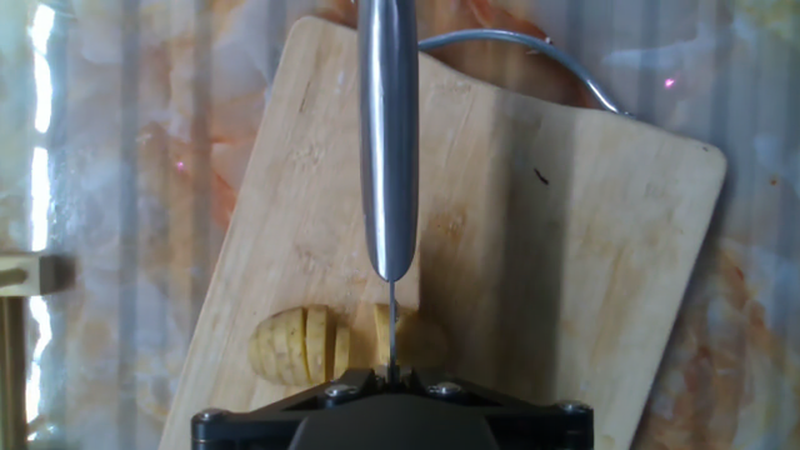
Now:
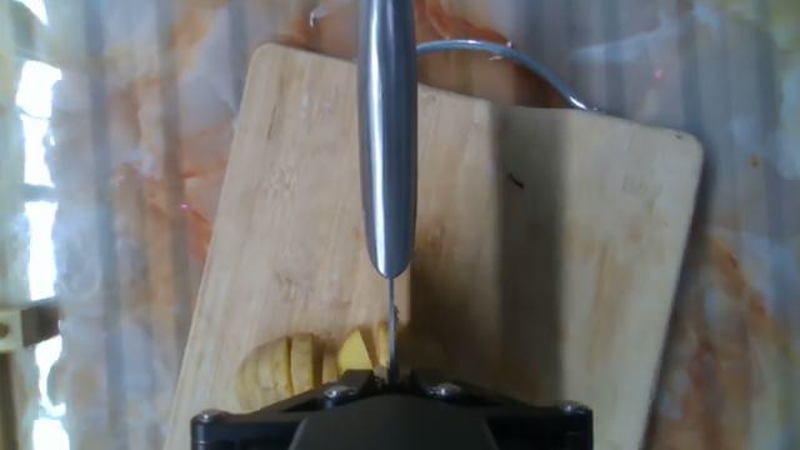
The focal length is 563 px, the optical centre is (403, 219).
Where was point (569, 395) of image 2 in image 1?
[570, 391]
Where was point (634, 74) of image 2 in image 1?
[666, 82]
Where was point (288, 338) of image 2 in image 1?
[303, 308]
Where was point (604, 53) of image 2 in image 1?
[640, 58]
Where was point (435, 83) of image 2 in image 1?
[471, 71]
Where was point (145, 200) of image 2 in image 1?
[170, 160]
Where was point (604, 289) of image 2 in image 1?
[615, 290]
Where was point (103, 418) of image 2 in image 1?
[113, 370]
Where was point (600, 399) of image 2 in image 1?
[599, 394]
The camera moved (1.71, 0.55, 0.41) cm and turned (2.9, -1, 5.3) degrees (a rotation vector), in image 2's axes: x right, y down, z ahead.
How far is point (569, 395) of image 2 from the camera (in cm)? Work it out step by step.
Same point in image 1: (570, 391)
Lens distortion: small
Without the rotation = (570, 391) rotated by (-2.9, 1, -5.3) degrees = (600, 407)
Parallax in x = 600 - 569 = 31 px
Pixels from centre = 600 - 403 = 197 px
Depth = (focal length × move right - pixels from centre × move ahead) / parallax = (563 × 1.71 - 197 × 0.41) / 31 = (962.73 - 80.77) / 31 = 881.96 / 31 = 28.5 cm
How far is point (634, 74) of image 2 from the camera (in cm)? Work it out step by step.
Same point in image 1: (666, 82)
Lens distortion: small
Without the rotation = (666, 82) rotated by (-2.9, 1, -5.3) degrees = (662, 87)
Parallax in x = 662 - 634 = 28 px
Pixels from centre = 662 - 403 = 259 px
Depth = (focal length × move right - pixels from centre × move ahead) / parallax = (563 × 1.71 - 259 × 0.41) / 28 = (962.73 - 106.19) / 28 = 856.54 / 28 = 30.6 cm
